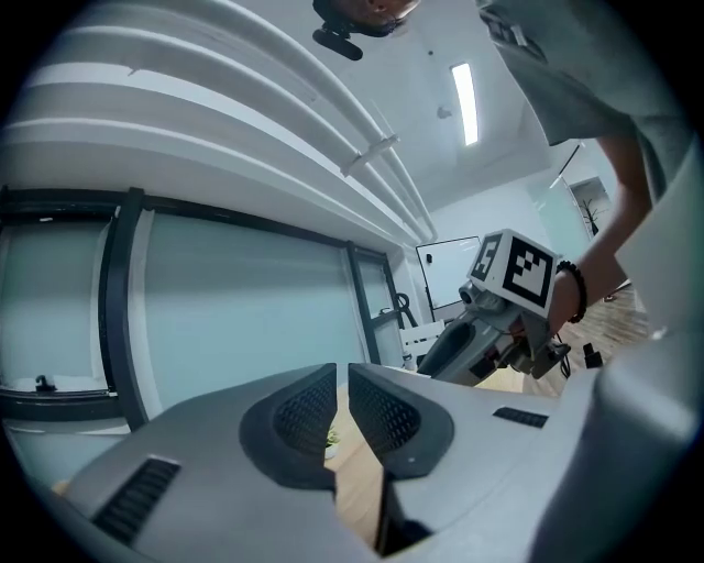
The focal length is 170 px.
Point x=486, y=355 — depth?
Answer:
4.7 in
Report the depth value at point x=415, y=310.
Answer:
86.0 in
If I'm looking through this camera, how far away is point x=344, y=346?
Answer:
52.5 in
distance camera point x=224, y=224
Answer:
31.8 in
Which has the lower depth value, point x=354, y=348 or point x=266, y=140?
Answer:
Point x=266, y=140
